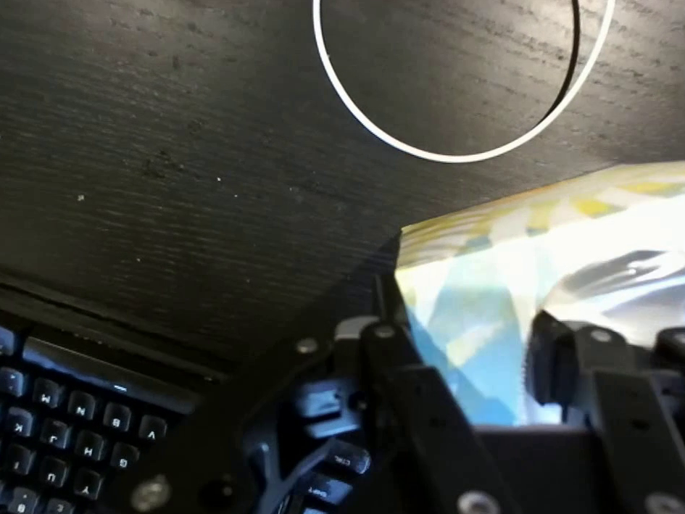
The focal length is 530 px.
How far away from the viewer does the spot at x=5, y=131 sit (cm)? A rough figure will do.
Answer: 28 centimetres
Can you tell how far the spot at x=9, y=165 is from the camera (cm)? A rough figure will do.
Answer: 29 centimetres
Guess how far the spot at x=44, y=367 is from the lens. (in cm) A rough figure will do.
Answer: 27 centimetres
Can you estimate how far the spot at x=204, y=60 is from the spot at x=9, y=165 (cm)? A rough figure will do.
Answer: 12 centimetres
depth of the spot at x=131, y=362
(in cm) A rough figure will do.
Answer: 27 centimetres
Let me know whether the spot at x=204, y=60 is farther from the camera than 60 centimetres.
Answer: No
